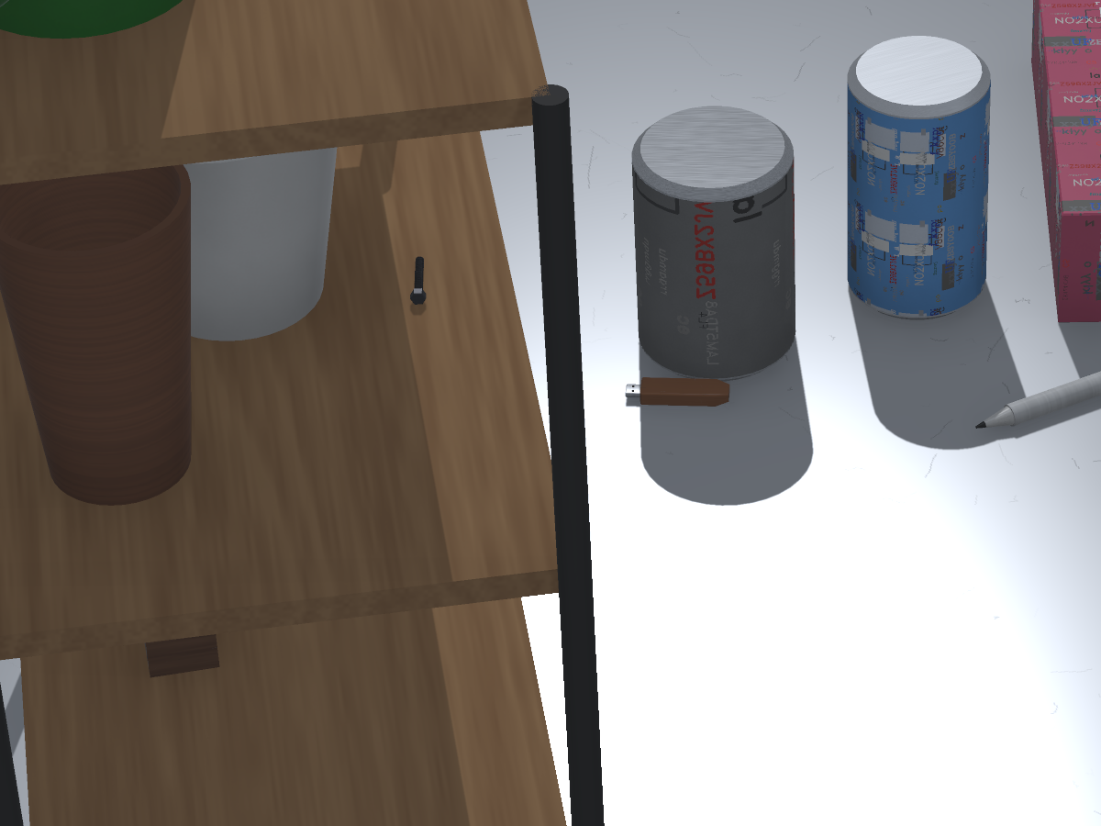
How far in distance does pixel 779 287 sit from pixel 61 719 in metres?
0.536

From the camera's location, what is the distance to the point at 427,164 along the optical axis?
1514 millimetres

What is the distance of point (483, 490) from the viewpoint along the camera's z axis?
1369 millimetres

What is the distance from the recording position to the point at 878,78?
1.975m

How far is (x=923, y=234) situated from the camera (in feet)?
6.549

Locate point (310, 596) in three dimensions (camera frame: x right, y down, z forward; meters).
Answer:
(-0.074, 0.057, 1.332)

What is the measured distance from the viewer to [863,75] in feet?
6.489

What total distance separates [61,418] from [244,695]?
0.786 ft

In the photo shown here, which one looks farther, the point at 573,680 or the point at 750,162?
the point at 750,162

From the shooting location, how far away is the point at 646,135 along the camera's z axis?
196.8cm

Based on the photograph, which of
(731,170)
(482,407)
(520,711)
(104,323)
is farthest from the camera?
(731,170)

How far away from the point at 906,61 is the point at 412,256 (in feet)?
1.860

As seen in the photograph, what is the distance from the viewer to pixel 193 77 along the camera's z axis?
124.4 centimetres

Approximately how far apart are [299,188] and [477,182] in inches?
4.62

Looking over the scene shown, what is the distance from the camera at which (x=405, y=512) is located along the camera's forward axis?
1.362 metres

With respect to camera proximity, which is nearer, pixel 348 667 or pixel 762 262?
pixel 348 667

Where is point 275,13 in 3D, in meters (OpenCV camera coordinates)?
(-0.081, -0.118, 1.269)
